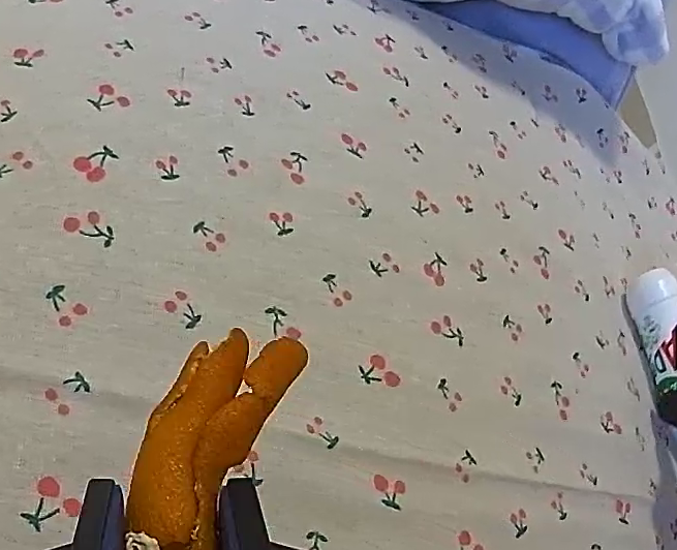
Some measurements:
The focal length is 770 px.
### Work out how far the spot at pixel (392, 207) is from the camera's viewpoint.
29.1 cm.

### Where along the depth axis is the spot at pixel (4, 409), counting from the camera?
15.9 cm.

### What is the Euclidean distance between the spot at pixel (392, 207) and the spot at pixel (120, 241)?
13.1 cm.

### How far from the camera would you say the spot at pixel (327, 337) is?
23.3 cm.

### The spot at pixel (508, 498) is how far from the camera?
24.6 cm.

